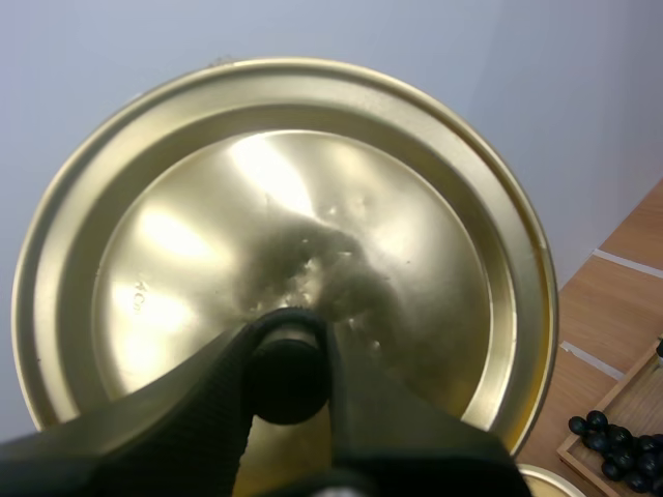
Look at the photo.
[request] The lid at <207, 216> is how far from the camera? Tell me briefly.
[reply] Roughly 5.9 inches.
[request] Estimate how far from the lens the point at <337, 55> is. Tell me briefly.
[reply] The camera is 12.6 inches from the point at <337, 55>.
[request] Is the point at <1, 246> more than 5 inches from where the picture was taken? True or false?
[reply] True.
